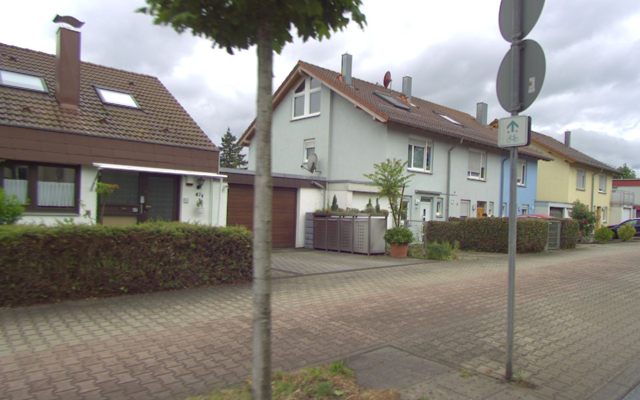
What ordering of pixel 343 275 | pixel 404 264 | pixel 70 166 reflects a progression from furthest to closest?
pixel 70 166
pixel 404 264
pixel 343 275

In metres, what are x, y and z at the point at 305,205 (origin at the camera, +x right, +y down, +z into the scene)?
(-0.54, 0.18, 16.08)

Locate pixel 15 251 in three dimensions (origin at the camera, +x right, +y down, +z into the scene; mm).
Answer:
(-3920, 641, 5534)

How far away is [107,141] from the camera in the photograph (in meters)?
11.4

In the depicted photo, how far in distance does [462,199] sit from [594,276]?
13.3 meters

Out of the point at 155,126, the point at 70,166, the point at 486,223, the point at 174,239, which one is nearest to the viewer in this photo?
the point at 174,239

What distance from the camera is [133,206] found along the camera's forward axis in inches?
479

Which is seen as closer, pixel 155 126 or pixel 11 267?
pixel 11 267

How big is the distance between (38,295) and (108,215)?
655 cm

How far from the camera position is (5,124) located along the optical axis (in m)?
9.96

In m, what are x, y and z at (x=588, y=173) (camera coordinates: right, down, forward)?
(21.16, -2.03, 34.48)

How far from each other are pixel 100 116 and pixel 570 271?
13.0 meters

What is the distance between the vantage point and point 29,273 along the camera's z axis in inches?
222

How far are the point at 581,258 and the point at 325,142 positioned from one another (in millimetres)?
12273

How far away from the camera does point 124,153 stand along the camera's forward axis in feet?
38.2

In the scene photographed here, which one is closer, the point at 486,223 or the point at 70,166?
the point at 70,166

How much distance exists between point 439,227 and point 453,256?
4.28 metres

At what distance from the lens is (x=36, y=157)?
1036 centimetres

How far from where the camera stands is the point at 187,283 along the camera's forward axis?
22.9ft

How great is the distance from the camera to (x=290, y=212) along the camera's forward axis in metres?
15.8

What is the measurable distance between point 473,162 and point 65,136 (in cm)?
1943

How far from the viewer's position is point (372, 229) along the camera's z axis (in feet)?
45.5

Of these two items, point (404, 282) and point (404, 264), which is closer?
point (404, 282)
